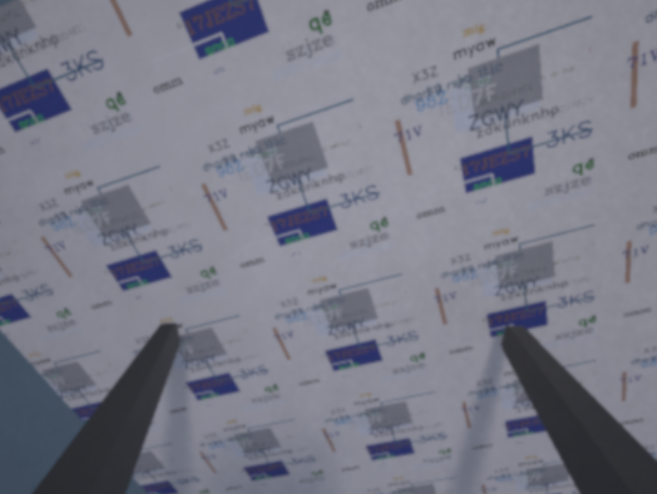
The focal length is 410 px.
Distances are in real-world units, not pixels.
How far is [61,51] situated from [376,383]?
13.6cm

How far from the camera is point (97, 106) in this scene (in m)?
0.10

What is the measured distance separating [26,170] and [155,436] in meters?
0.11

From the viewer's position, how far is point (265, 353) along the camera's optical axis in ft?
0.46

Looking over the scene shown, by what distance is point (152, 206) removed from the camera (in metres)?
0.11

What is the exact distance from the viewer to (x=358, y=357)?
14.1 centimetres

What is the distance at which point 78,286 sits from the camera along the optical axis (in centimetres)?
12.4

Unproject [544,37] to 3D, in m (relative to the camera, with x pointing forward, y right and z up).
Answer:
(0.092, 0.048, 0.046)

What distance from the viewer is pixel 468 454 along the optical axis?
0.17 m

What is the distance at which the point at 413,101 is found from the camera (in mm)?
99

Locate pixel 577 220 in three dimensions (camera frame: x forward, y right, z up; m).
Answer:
(0.116, 0.068, 0.007)

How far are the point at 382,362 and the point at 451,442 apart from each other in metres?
0.05

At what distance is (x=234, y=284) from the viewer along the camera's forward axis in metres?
0.12

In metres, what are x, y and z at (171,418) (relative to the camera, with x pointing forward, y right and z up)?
(0.157, -0.061, -0.067)

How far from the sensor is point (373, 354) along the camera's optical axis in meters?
0.14
